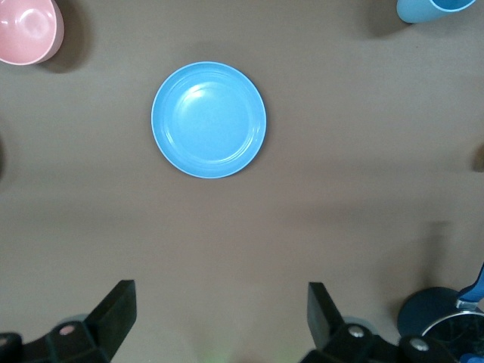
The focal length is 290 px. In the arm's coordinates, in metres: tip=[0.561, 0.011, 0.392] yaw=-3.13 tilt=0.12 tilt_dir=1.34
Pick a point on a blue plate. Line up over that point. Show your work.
Blue plate: pixel (209, 111)
Going straight down, the gripper lands at: (241, 168)
Offset right in the picture ≈ -0.057 m
Offset up in the picture ≈ 0.100 m
Picture right, in the arm's axes = (cos(yaw), sin(yaw)) = (cos(-3.13), sin(-3.13)) = (-1.000, -0.012)
Picture up, in the arm's axes = (-sin(yaw), cos(yaw)) = (0.012, -1.000)
Move = offset right × picture right + offset up × picture up = -0.057 × (-1.000, -0.012) + 0.100 × (0.012, -1.000) = (0.058, -0.099) m
Target = tip + move = (0.561, 0.011) + (0.058, -0.099) = (0.619, -0.088) m
Distance to move = √(0.058² + (-0.099)²) = 0.115 m
Lined up already (within 0.02 m)? 0.115 ≥ 0.02, so no
